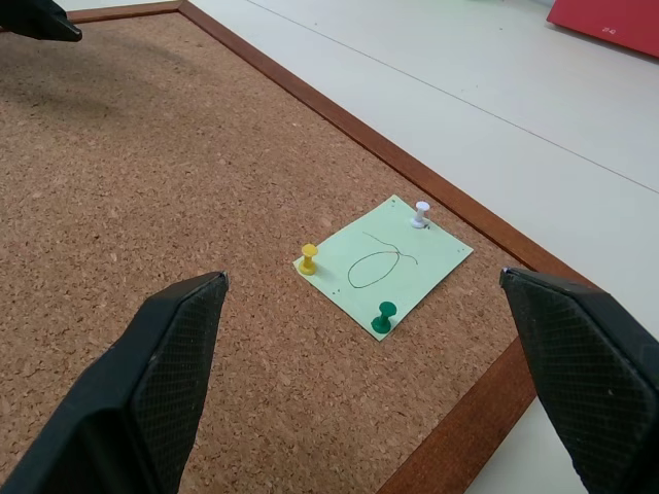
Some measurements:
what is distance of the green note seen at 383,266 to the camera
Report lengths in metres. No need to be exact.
I'd say 0.18 metres.
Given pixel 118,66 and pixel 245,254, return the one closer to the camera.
That's pixel 245,254.
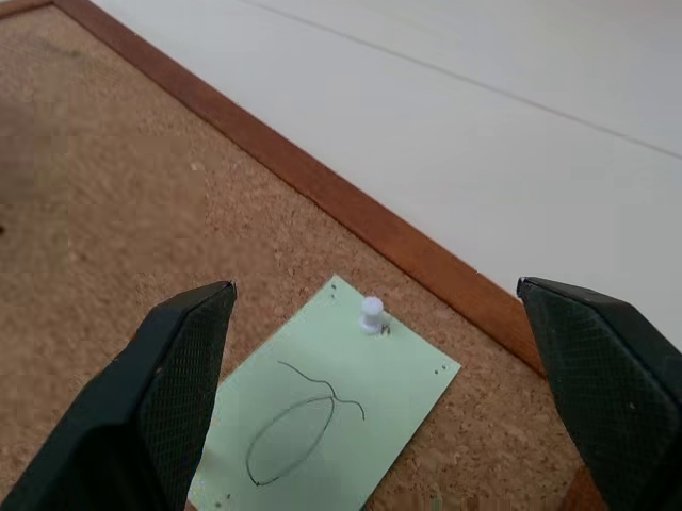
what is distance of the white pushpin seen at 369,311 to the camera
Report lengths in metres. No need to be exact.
I'd say 0.12 metres.
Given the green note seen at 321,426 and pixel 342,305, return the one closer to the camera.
That's the green note seen at 321,426.
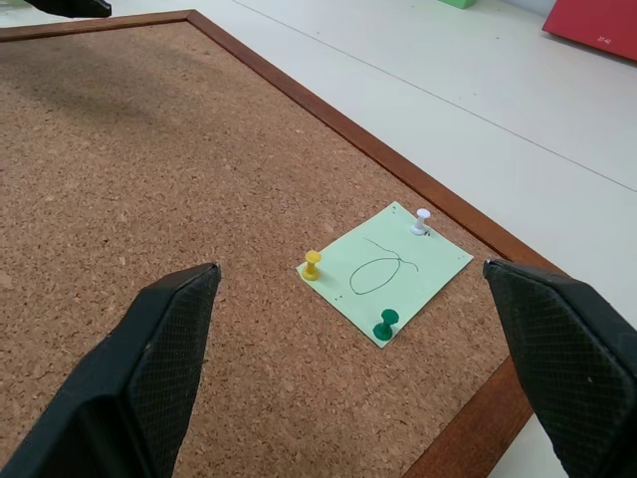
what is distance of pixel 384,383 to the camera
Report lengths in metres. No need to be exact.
I'd say 0.14 metres.
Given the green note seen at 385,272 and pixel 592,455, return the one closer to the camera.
That's pixel 592,455.
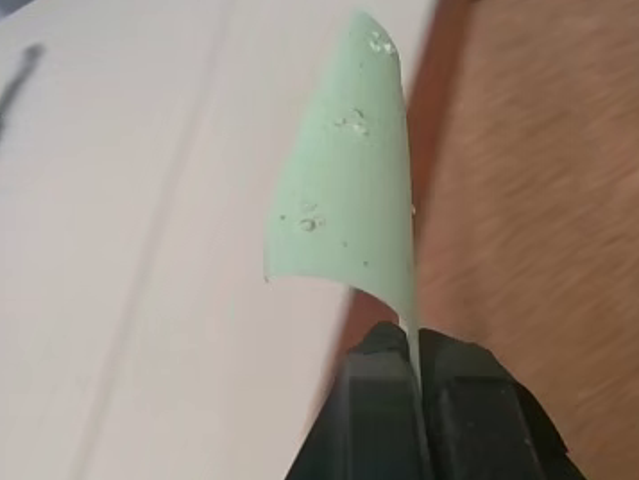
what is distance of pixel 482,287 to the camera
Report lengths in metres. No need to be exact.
I'd say 0.18 metres.
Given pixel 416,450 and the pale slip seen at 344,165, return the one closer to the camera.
That's pixel 416,450.
